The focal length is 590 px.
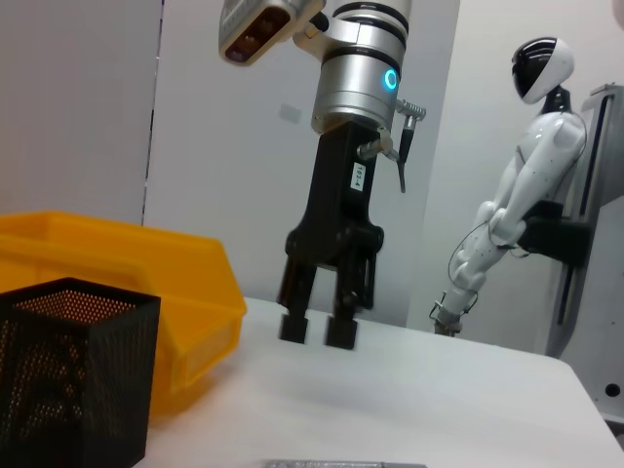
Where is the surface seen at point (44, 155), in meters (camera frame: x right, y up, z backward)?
(-0.371, 0.115, -0.853)

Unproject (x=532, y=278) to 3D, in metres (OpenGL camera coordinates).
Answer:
(0.918, -0.170, -2.420)

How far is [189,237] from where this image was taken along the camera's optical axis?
1.814 feet

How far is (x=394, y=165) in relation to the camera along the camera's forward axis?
79.9 centimetres

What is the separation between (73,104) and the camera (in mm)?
835

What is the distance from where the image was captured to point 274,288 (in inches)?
33.30

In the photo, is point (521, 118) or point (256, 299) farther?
point (521, 118)

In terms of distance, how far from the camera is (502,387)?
0.61 meters

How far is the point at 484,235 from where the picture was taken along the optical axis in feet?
6.01

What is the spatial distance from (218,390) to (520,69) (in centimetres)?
170.6

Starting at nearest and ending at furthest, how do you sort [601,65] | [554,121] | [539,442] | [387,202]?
1. [539,442]
2. [387,202]
3. [554,121]
4. [601,65]

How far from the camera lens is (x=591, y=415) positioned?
0.57 metres

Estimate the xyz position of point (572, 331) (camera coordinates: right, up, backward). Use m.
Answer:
(0.838, -0.298, -1.883)

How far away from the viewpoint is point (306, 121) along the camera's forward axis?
808 millimetres

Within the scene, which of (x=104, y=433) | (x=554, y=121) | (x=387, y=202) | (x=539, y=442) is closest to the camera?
(x=104, y=433)

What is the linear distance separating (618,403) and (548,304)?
1.177 ft

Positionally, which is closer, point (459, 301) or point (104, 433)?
point (104, 433)

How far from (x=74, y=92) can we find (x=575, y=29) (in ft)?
6.73

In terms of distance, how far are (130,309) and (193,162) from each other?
48.1 cm

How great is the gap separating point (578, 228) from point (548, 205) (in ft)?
0.36

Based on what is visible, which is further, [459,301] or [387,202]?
[459,301]

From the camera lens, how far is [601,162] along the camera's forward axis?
5.873 feet

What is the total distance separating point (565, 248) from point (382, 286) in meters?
1.23
